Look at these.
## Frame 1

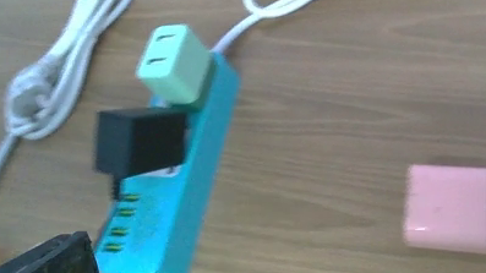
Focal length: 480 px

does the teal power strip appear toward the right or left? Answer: left
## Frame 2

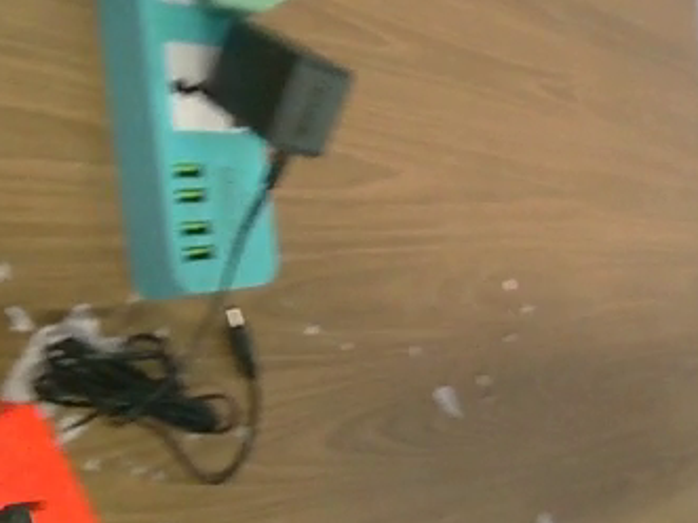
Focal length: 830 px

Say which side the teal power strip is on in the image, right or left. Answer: left
